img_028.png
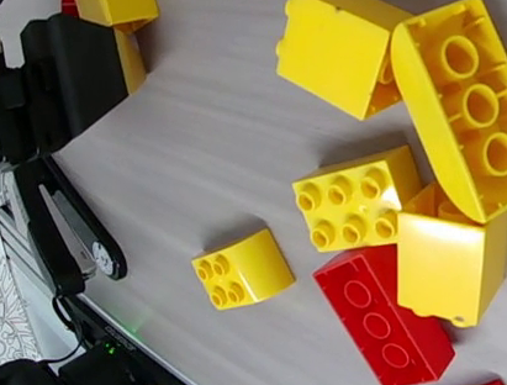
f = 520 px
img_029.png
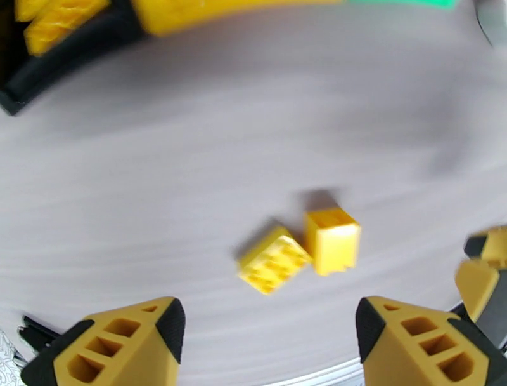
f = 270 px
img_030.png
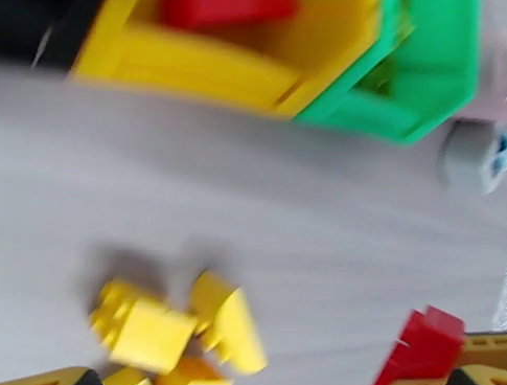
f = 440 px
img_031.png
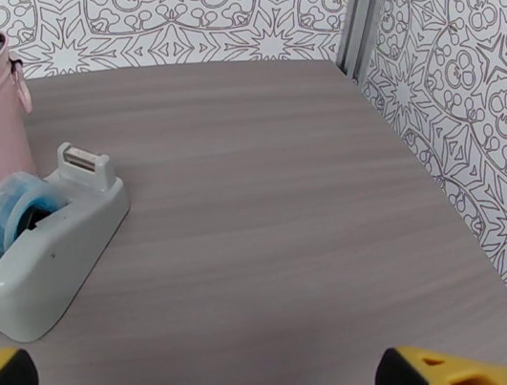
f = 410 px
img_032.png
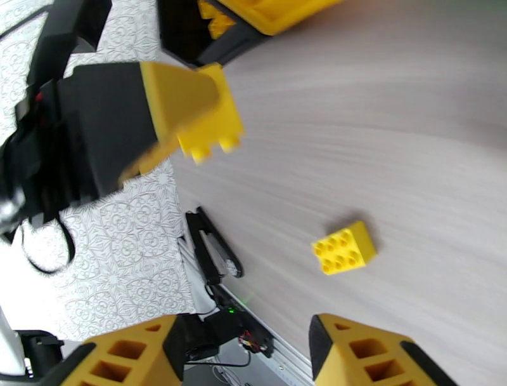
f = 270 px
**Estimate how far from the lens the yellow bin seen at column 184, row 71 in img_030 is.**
Approx. 17.9 cm.

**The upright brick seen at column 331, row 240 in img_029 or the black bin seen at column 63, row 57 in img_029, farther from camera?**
The upright brick.

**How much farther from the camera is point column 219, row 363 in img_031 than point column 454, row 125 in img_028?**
4.0 cm.

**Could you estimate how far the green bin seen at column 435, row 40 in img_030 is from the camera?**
Approx. 28.4 cm.

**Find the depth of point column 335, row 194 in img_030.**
Approx. 32.0 cm.

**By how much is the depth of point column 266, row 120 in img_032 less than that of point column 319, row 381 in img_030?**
9.4 cm.

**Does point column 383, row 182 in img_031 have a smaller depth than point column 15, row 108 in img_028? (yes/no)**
No.

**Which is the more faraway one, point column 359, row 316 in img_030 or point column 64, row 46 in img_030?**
Point column 359, row 316 in img_030.

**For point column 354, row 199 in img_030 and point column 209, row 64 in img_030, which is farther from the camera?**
Point column 354, row 199 in img_030.

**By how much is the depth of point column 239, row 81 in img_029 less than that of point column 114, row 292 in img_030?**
4.3 cm.

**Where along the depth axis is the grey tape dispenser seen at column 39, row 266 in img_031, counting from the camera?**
Approx. 16.6 cm.

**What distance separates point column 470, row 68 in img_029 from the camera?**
Approx. 20.0 cm.

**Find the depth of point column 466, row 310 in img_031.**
Approx. 22.6 cm.

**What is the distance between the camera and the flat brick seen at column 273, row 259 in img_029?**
Approx. 19.0 cm.

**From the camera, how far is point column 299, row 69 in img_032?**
Approx. 20.5 cm.

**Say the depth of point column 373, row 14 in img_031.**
Approx. 45.6 cm.

